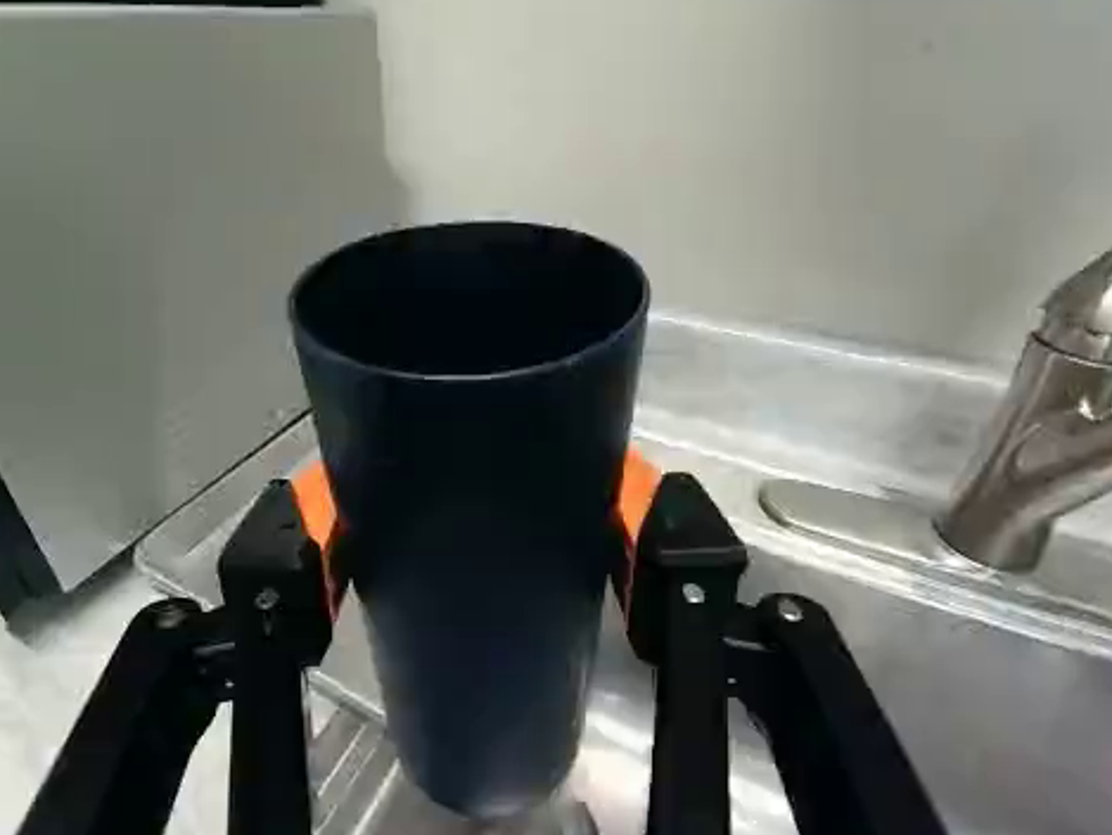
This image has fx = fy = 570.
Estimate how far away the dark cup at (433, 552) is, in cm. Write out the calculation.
Actual size ≈ 14.1 cm
Edges: (404, 763), (480, 223)
Apparent size = √((480 − 404)² + (763 − 223)²) = 545 px
Depth = focal length × actual size ÷ apparent size = 570 × 14.1 ÷ 545 = 14.7 cm
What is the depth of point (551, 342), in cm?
15.1
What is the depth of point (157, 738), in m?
0.105
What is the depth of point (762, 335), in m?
0.459
